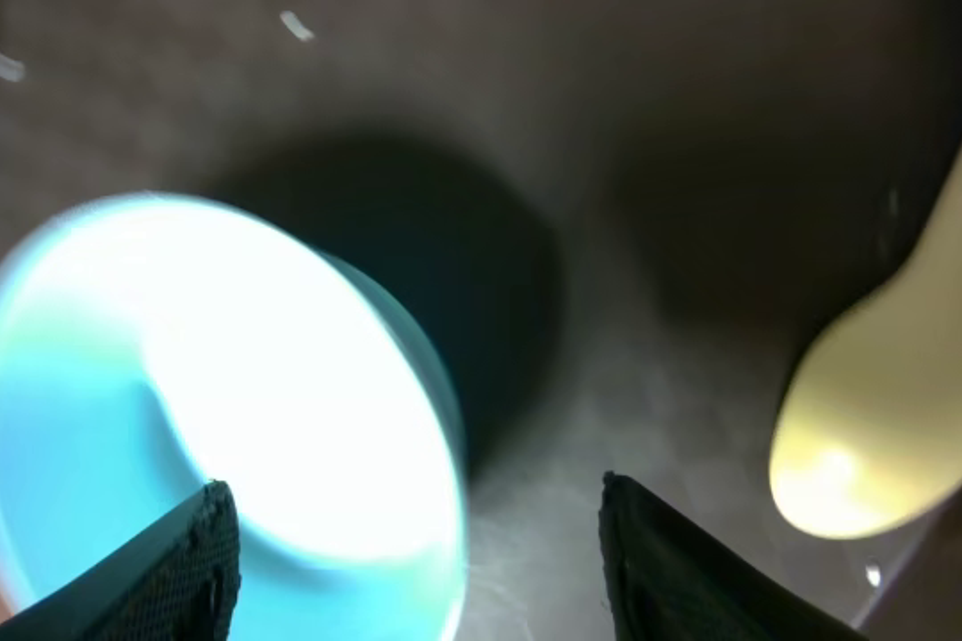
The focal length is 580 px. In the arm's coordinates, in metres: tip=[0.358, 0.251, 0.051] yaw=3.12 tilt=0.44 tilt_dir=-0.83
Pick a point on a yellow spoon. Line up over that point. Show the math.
Yellow spoon: pixel (859, 428)
Where the gripper would land: (476, 429)
Offset right in the image ≈ 0.080 m
Offset up in the image ≈ 0.011 m
Image right, in the arm's axes = (cos(yaw), sin(yaw)) = (cos(3.12), sin(3.12)) = (-1.000, 0.022)
Image up, in the arm's axes = (-sin(yaw), cos(yaw)) = (-0.022, -1.000)
Move = offset right × image right + offset up × image up = 0.080 × (-1.000, 0.022) + 0.011 × (-0.022, -1.000) = (-0.080, -0.009) m
Target = tip + move = (0.358, 0.251) + (-0.080, -0.009) = (0.278, 0.242) m
Distance to move = √((-0.080)² + (-0.009)²) = 0.081 m
Lined up before the move (within 0.02 m)? 0.081 ≥ 0.02, so no
